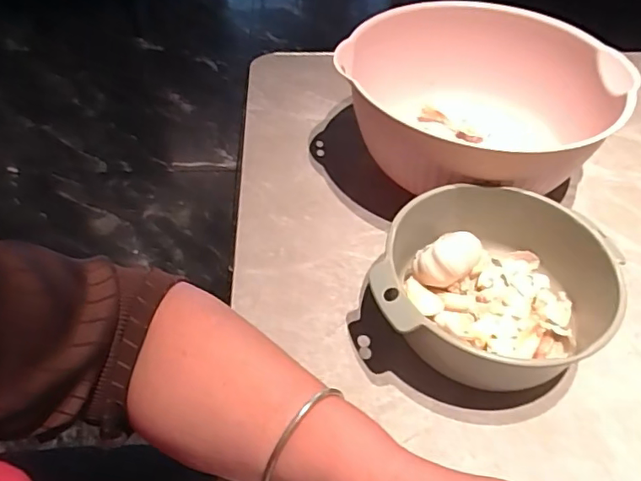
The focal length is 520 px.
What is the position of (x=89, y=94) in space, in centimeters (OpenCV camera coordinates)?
(-82.1, -51.8, 185.2)

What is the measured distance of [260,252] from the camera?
1.527ft

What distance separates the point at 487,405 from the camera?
1.226ft

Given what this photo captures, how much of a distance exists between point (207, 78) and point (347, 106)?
1526mm

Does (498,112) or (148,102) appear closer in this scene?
(498,112)

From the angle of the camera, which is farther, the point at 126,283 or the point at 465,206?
the point at 465,206

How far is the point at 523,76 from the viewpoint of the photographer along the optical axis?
1.911 feet

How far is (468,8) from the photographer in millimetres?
555

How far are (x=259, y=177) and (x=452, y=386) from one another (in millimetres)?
278

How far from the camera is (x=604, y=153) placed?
57.2cm

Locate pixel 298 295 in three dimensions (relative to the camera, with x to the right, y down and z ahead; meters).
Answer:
(-0.019, 0.046, 0.435)

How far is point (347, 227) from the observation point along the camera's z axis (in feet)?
1.61

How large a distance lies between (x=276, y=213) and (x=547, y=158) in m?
0.24

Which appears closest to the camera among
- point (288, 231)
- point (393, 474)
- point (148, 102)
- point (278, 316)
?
point (393, 474)

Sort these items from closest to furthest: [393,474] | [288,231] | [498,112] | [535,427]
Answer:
[393,474] → [535,427] → [288,231] → [498,112]

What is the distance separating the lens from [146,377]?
314 millimetres

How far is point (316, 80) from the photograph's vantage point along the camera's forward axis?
0.66 metres

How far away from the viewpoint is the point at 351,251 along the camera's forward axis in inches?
18.55

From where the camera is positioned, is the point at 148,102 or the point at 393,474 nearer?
the point at 393,474

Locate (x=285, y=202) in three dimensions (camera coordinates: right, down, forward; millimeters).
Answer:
(-34, -37, 511)

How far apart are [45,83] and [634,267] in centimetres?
205.8

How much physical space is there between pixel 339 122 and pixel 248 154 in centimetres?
11.6

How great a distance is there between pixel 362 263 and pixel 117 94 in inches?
69.16
